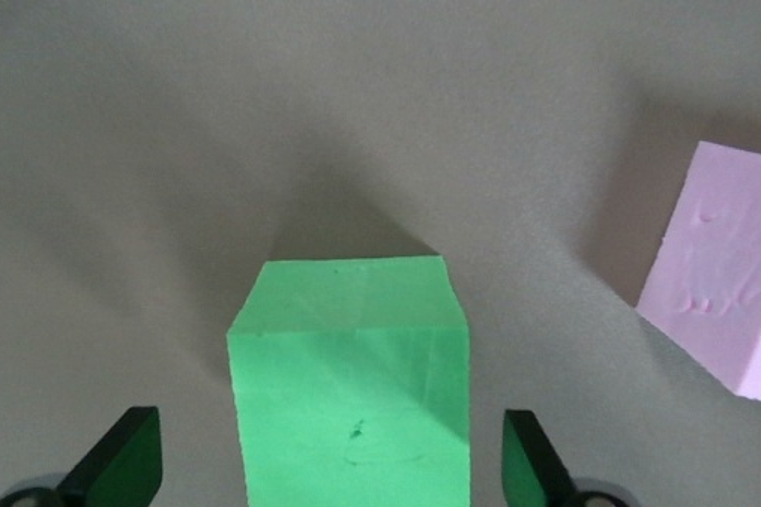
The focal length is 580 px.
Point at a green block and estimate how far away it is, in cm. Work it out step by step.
Pixel: (351, 350)
Edge pixels: (234, 396), (467, 389)
Apparent size = √((467 - 234)² + (396 - 389)²) = 233 px
True size ≈ 5.8 cm
Depth = focal length · true size / apparent size = 580 · 5.8 / 233 = 14.4 cm
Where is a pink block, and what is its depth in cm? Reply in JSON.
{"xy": [745, 282], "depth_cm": 15.9}
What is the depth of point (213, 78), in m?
0.189
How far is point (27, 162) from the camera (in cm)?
19.6
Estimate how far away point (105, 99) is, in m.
0.191
